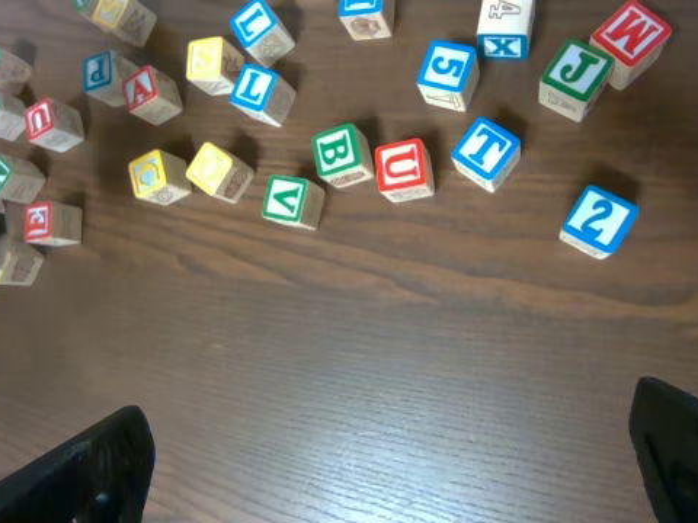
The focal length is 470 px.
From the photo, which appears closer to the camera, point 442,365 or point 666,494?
point 666,494

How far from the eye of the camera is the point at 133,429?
0.093 m

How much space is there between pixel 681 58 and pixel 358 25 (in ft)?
0.663

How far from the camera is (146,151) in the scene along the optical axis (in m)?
0.401

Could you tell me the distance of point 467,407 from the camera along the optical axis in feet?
0.949

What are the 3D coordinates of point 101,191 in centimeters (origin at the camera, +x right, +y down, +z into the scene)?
(-21.1, -6.0, 41.3)

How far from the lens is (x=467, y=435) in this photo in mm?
287

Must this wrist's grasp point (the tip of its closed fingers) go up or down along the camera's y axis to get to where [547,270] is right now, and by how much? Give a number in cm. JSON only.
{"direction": "up", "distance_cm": 2.9}

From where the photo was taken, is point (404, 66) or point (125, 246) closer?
point (404, 66)

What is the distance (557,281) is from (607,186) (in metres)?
0.064

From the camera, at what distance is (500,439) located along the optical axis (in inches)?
11.03

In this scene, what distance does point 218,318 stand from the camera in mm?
359

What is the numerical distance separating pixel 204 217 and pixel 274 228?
0.063 m

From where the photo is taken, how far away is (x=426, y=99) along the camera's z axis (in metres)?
0.310

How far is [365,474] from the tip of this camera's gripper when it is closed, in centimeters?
23.7

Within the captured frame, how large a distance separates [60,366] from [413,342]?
30.6 centimetres

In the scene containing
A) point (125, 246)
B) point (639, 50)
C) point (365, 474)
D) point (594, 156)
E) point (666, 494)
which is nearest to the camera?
point (666, 494)

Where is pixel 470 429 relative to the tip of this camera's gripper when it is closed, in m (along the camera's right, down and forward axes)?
(0.070, 0.069, 0.192)

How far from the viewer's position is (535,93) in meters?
0.293

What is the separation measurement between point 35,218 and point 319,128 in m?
0.246

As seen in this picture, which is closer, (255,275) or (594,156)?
(594,156)

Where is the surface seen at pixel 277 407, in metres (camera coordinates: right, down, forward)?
(-0.050, 0.103, 0.335)

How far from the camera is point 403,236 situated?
0.315 m

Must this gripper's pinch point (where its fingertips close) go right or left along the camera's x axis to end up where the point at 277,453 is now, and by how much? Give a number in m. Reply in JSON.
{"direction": "left", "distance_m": 0.055}

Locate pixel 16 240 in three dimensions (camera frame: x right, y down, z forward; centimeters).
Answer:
(-30.0, -1.9, 44.1)

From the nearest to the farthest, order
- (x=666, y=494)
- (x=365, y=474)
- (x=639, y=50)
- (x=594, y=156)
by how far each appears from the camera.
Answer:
(x=666, y=494) < (x=639, y=50) < (x=594, y=156) < (x=365, y=474)

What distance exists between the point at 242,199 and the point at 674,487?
0.326 metres
